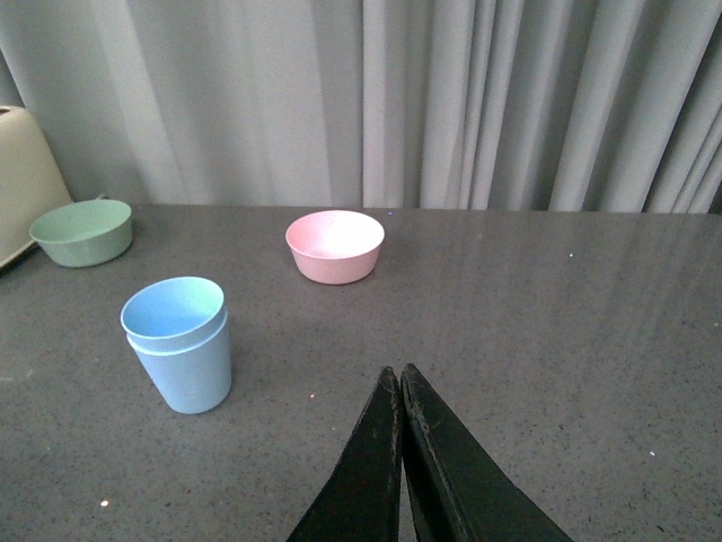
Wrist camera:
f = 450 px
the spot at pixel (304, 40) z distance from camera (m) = 0.58
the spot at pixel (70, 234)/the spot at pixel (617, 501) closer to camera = spot at pixel (617, 501)
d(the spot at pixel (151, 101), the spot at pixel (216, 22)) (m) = 0.15
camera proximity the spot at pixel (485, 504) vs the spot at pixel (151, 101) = spot at pixel (485, 504)
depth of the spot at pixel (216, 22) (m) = 0.59
